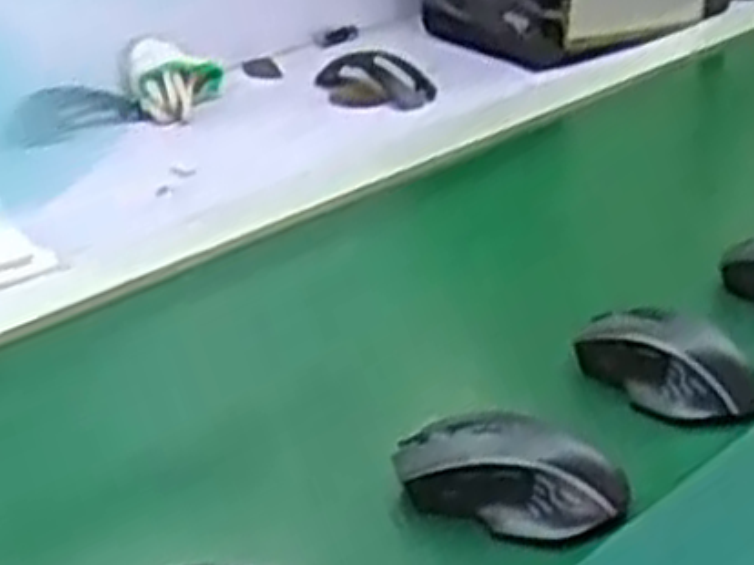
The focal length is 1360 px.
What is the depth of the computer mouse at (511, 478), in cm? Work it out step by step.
Edge pixels: (399, 441), (628, 513)
True size ≈ 12.3 cm
Apparent size = √((628 − 399)² + (513 − 441)²) = 240 px
Depth = focal length × true size / apparent size = 1360 × 12.3 / 240 = 69.7 cm
